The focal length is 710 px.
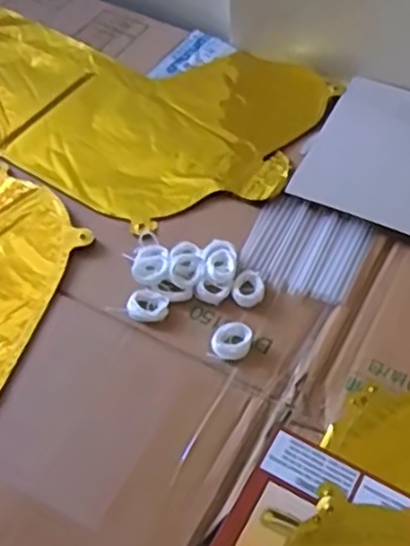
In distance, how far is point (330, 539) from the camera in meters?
0.419

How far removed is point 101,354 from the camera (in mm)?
495

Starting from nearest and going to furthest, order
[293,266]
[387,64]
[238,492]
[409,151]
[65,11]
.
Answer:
1. [238,492]
2. [293,266]
3. [409,151]
4. [387,64]
5. [65,11]

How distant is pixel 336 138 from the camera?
0.613 meters

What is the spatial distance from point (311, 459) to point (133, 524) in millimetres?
117

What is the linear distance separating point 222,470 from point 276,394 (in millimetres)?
63

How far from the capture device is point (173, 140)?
62.2cm

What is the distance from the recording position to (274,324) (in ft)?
1.679

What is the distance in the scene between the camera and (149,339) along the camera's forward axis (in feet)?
1.652

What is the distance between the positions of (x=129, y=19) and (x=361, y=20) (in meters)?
0.241

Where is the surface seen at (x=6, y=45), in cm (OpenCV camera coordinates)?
(-19.3, -22.4, 70.9)

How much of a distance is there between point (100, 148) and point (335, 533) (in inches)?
14.60

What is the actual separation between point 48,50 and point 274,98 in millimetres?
226

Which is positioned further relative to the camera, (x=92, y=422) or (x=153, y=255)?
(x=153, y=255)

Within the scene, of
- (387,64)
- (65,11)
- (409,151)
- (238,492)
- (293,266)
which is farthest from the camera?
(65,11)

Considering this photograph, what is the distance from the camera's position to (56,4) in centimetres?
75.8

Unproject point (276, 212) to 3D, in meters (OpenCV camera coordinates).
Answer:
(0.059, -0.050, 0.571)

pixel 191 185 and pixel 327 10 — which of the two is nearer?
pixel 191 185

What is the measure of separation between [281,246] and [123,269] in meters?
0.123

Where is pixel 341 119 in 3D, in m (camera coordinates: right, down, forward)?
(0.123, -0.138, 0.628)

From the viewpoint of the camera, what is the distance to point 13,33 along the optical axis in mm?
721

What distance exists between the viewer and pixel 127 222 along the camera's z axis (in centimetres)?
56.8

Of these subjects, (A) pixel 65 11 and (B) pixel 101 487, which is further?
(A) pixel 65 11
